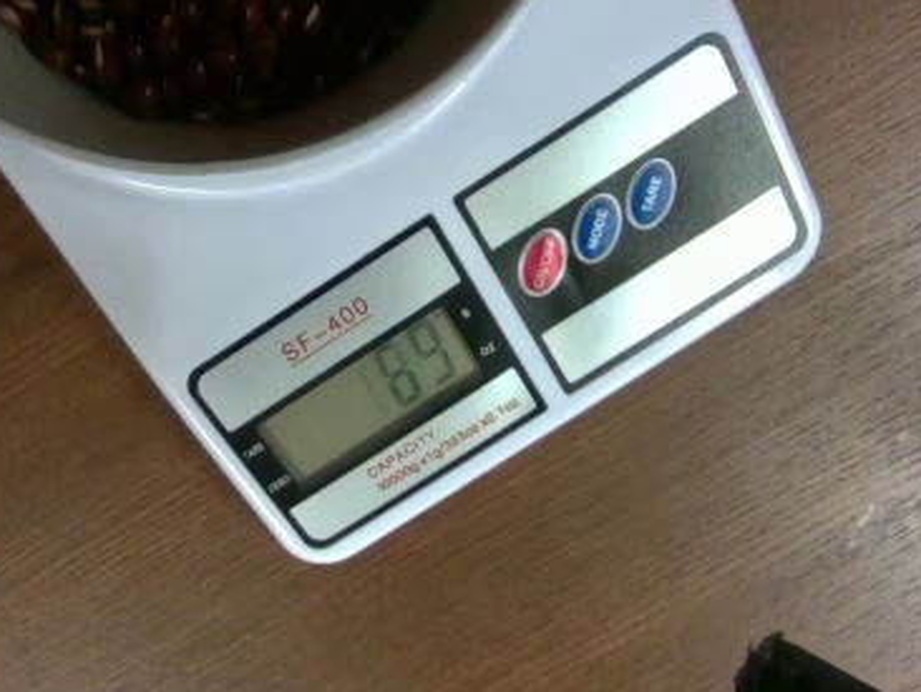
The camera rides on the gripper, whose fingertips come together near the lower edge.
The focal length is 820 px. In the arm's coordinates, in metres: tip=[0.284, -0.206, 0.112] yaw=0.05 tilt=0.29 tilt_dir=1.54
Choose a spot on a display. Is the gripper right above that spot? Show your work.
Display: at (413, 371)
Spot straight below the gripper: (355, 455)
Gap right in the image ≈ 0.014 m
Gap up in the image ≈ 0.021 m
Image right, in the arm's axes = (cos(yaw), sin(yaw)) = (cos(0.05), sin(0.05)) = (0.999, 0.050)
Image up, in the arm's axes = (-sin(yaw), cos(yaw)) = (-0.050, 0.999)
Move = gap right × image right + gap up × image up = 0.014 × (0.999, 0.050) + 0.021 × (-0.050, 0.999) = (0.013, 0.022) m
Target = tip + move = (0.284, -0.206) + (0.013, 0.022) = (0.297, -0.184) m
Length of the move = √(0.013² + 0.022²) = 0.026 m
Lined up (within 0.02 m)? 0.026 ≥ 0.02, so no
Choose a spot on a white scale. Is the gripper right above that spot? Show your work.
White scale: at (393, 288)
Spot straight below the gripper: (355, 455)
Gap right in the image ≈ 0.009 m
Gap up in the image ≈ 0.041 m
Image right, in the arm's axes = (cos(yaw), sin(yaw)) = (cos(0.05), sin(0.05)) = (0.999, 0.050)
Image up, in the arm's axes = (-sin(yaw), cos(yaw)) = (-0.050, 0.999)
Move = gap right × image right + gap up × image up = 0.009 × (0.999, 0.050) + 0.041 × (-0.050, 0.999) = (0.007, 0.041) m
Target = tip + move = (0.284, -0.206) + (0.007, 0.041) = (0.291, -0.165) m
Length of the move = √(0.007² + 0.041²) = 0.042 m
Lined up (within 0.02 m)? 0.042 ≥ 0.02, so no
